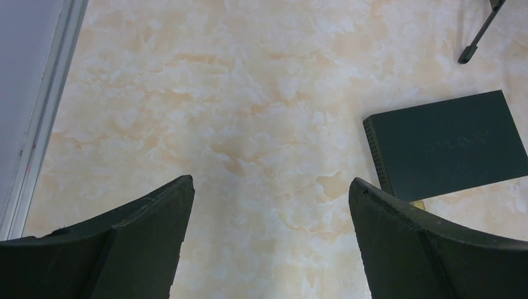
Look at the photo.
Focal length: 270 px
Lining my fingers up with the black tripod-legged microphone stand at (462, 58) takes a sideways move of twenty-four centimetres right.
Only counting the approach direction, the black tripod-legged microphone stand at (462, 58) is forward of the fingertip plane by twenty-two centimetres.
